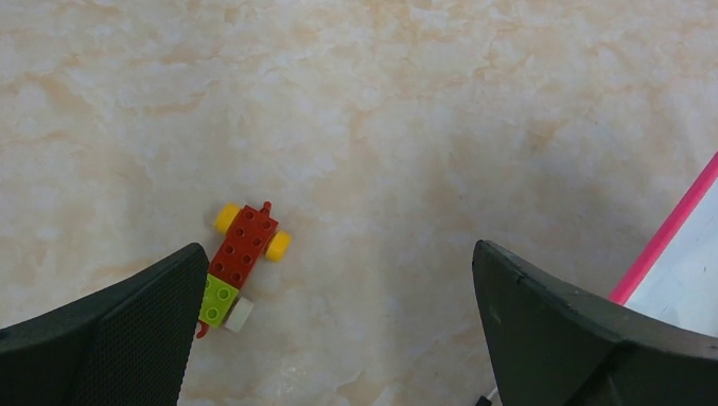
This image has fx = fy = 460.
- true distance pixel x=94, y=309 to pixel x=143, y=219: 0.325 meters.
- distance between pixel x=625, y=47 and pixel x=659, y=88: 0.061 meters.
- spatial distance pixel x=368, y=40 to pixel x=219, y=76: 0.157 meters.
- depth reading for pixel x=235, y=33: 0.443 meters.
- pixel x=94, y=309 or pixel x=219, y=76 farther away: Pixel x=219, y=76.
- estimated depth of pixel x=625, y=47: 0.541 meters.
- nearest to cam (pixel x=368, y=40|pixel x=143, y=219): Pixel x=143, y=219.
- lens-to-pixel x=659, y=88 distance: 0.537 meters.
